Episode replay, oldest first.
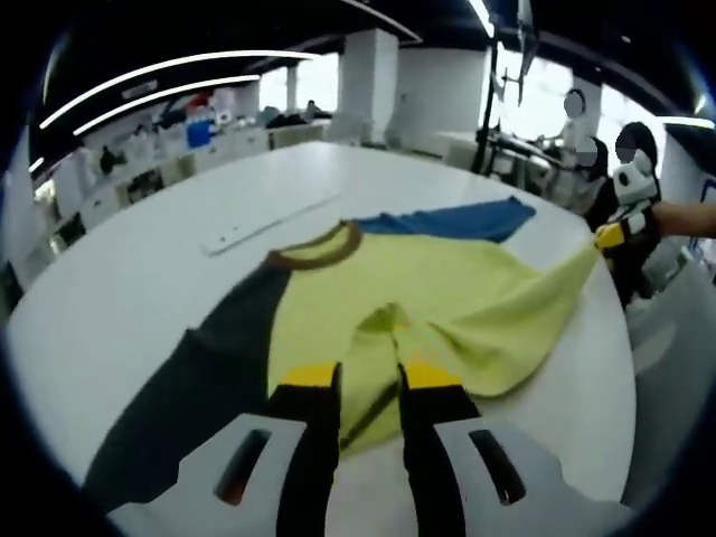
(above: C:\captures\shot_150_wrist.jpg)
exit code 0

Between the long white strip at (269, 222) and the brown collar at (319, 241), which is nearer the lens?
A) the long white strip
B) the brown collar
B) the brown collar
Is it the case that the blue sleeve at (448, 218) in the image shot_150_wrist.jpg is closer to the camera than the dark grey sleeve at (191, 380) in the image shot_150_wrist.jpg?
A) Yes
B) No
B) No
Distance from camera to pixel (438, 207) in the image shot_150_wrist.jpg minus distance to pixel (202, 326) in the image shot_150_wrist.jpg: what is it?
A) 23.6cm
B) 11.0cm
A) 23.6cm
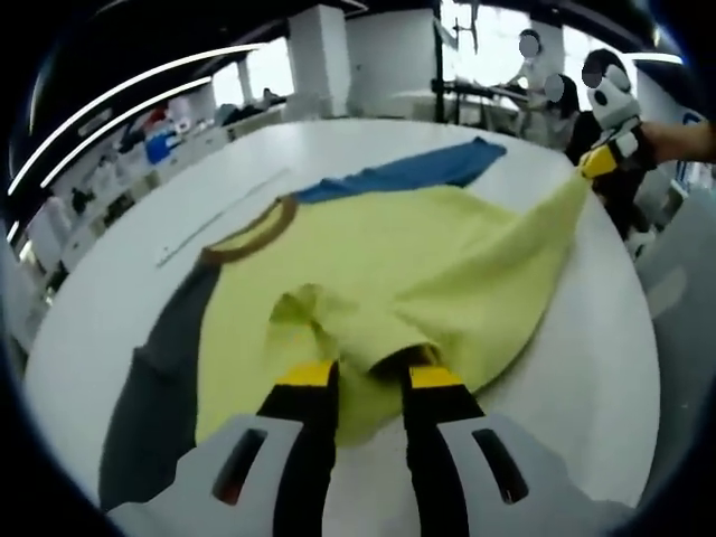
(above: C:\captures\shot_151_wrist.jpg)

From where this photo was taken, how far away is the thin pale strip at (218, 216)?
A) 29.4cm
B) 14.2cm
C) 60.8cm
A) 29.4cm
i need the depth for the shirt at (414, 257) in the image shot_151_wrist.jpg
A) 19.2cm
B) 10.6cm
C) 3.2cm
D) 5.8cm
A) 19.2cm
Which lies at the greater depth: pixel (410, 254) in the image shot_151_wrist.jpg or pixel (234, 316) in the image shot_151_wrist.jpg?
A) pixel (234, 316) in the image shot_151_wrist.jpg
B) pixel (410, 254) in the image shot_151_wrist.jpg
B) pixel (410, 254) in the image shot_151_wrist.jpg
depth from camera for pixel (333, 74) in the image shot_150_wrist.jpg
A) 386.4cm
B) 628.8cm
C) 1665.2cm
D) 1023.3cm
A) 386.4cm
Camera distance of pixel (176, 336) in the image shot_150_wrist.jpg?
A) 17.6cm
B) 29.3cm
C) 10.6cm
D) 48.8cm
A) 17.6cm
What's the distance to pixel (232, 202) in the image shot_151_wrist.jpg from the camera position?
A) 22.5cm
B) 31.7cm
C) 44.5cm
B) 31.7cm
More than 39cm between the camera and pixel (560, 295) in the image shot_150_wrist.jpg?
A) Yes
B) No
B) No
